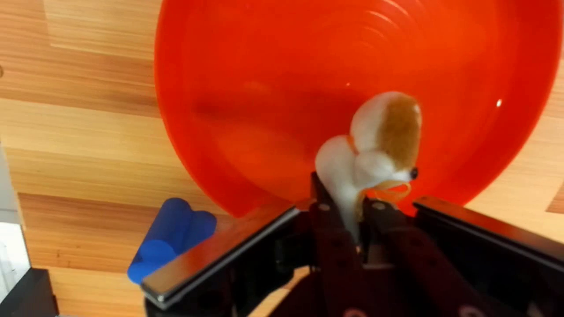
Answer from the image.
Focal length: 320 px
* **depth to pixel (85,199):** 8 inches
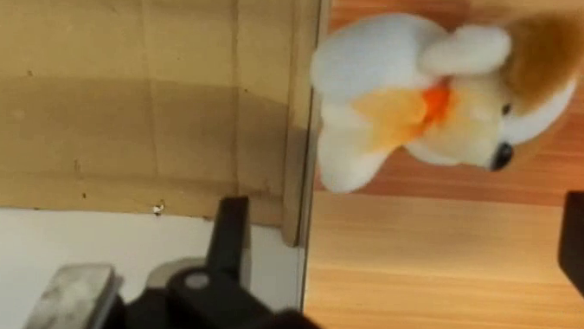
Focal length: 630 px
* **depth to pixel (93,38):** 10 inches
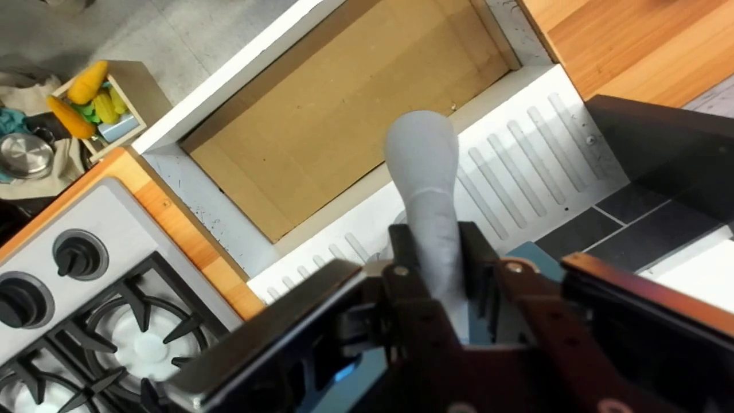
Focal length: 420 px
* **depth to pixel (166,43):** 34 inches
